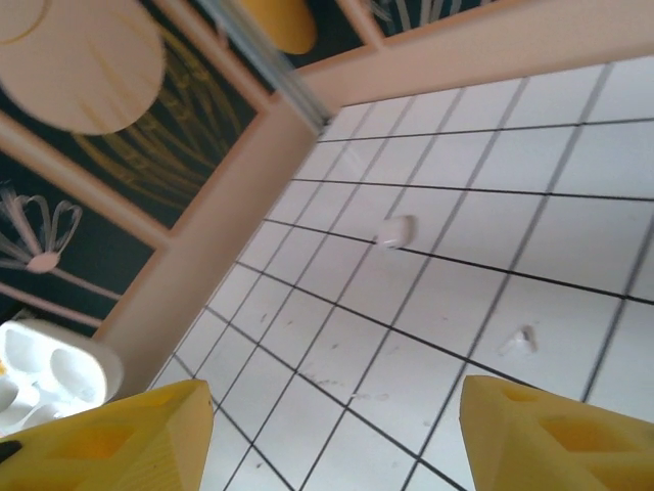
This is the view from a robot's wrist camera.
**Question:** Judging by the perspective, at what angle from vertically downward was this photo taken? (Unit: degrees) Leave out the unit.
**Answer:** 54

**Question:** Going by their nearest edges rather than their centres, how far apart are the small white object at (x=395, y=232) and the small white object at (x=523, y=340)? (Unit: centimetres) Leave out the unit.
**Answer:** 19

